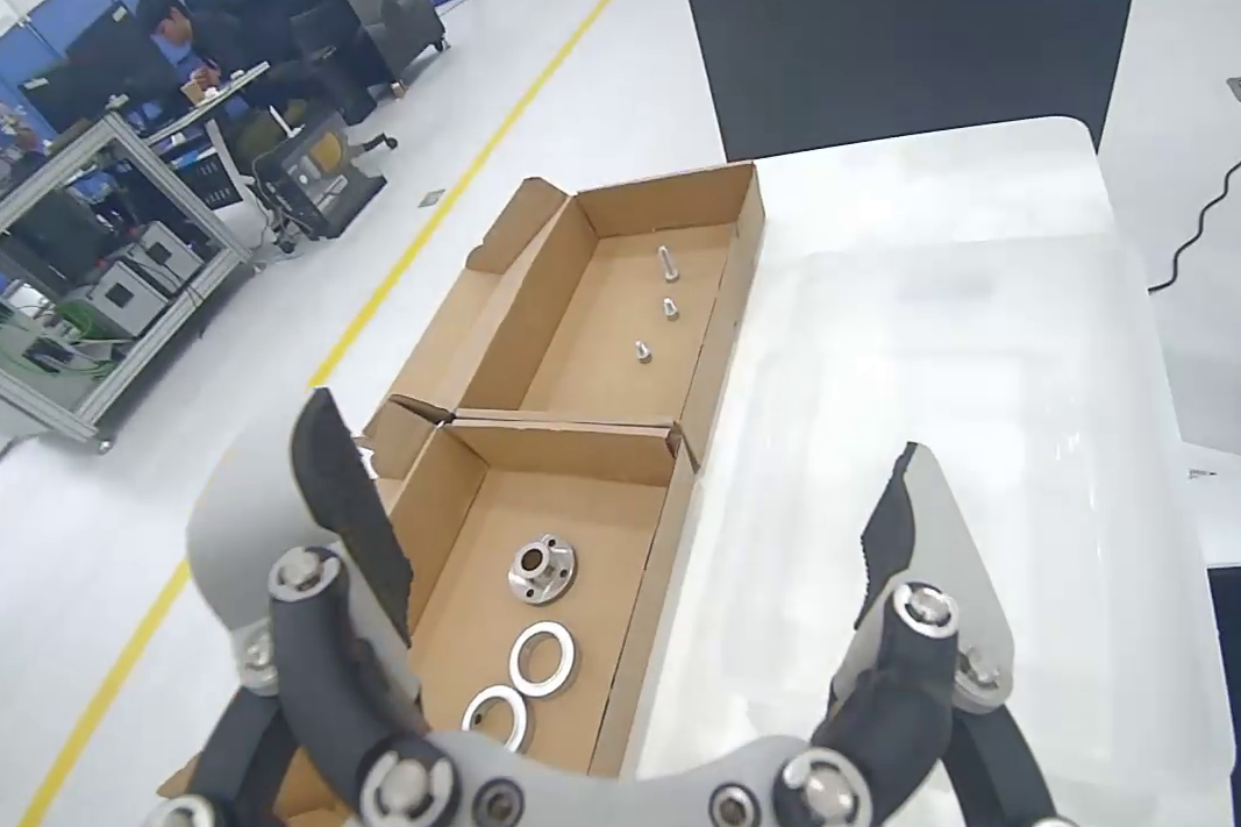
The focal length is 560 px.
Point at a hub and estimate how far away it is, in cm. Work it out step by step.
Pixel: (544, 569)
Edges: (527, 602), (558, 539)
Size in the image = √((558 - 527)² + (602 - 539)²) = 70 px
Physical size ≈ 5.3 cm
Distance from the camera = focal length · physical size / size in the image = 560 · 5.3 / 70 = 42.4 cm
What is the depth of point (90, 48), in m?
2.152
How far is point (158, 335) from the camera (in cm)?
252.4
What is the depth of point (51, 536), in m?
2.089
